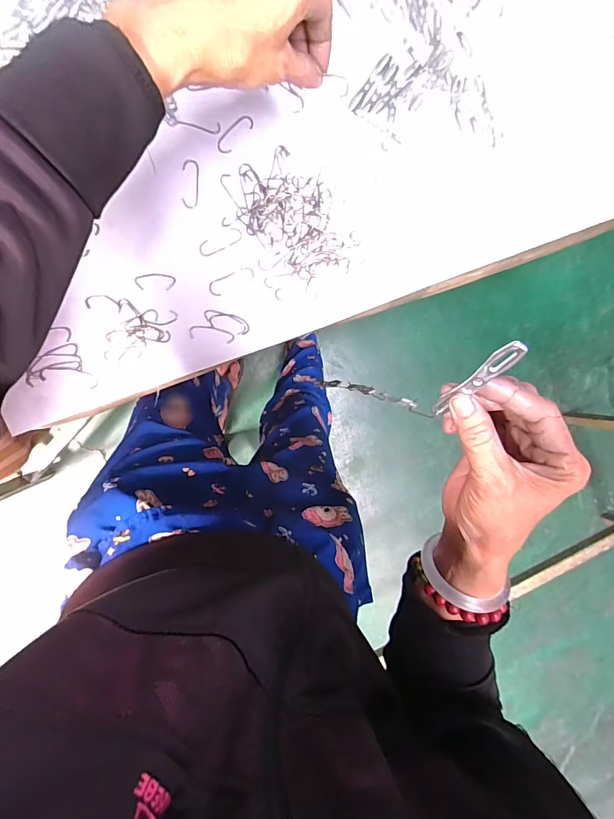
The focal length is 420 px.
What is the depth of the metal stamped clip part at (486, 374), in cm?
22.3
